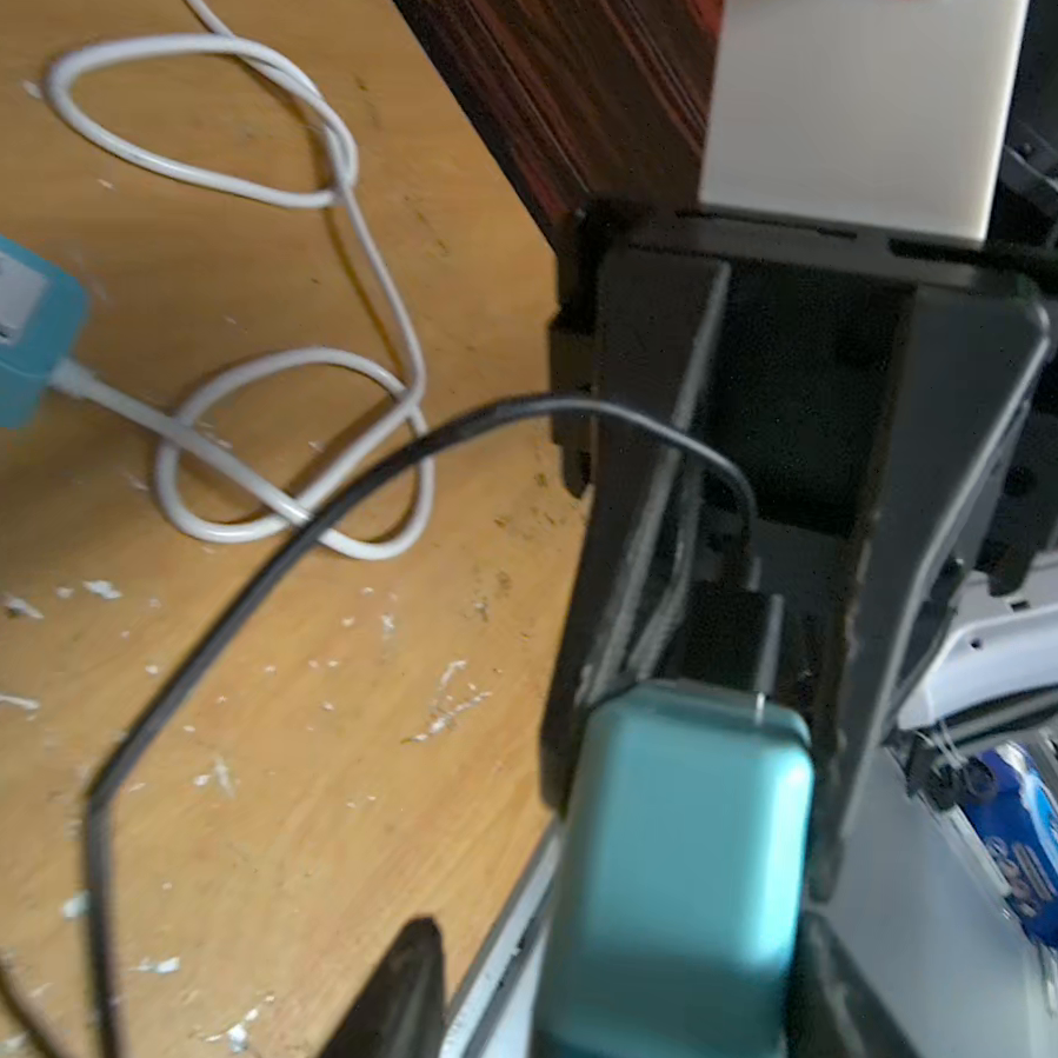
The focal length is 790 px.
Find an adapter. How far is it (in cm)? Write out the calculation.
Pixel: (676, 925)
Edge pixels: (547, 927), (793, 955)
Size in the image = √((793 − 547)² + (955 − 927)²) = 248 px
Real size ≈ 2.5 cm
Distance from the camera = focal length × real size / size in the image = 790 × 2.5 / 248 = 8.0 cm
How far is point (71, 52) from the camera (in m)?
0.367
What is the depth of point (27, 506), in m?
0.270
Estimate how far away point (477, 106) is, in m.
0.693
